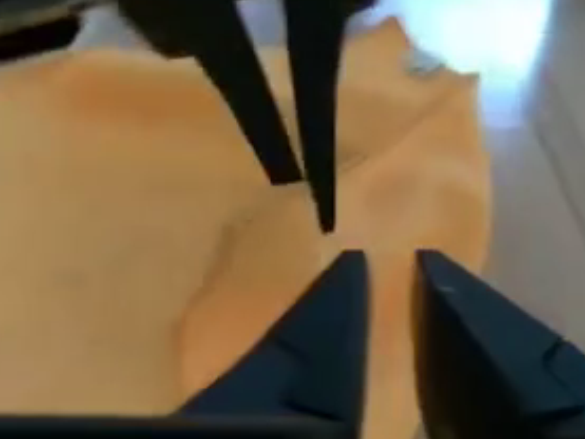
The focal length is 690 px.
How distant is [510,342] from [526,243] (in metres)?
0.206

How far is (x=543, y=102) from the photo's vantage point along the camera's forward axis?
35.1 centimetres

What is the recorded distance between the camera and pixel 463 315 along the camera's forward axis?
0.260 feet

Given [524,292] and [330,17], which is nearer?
[330,17]

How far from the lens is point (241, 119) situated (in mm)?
189

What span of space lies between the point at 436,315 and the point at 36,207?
0.225m

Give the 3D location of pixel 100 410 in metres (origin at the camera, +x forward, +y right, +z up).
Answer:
(0.206, -0.056, -0.055)

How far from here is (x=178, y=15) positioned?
178mm

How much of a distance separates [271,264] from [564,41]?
269mm

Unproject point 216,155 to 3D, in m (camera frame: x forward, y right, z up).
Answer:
(0.303, -0.033, 0.029)

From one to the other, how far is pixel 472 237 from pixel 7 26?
177 millimetres

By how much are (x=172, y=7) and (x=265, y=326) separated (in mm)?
107

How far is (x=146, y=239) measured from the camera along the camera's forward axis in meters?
0.262

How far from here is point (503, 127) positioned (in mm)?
331

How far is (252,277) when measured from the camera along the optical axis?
245 mm

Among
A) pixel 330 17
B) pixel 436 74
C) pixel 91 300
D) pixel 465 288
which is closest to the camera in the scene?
pixel 465 288

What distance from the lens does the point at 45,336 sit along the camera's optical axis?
0.226 meters

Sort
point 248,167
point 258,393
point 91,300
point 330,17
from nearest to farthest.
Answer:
point 258,393 < point 330,17 < point 91,300 < point 248,167

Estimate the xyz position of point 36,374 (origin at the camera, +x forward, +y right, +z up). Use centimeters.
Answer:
(21.5, -7.7, -4.7)

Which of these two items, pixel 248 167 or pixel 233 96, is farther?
pixel 248 167

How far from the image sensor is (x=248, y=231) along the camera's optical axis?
0.865ft

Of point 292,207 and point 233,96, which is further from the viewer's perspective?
point 292,207

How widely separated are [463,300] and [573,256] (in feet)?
0.655
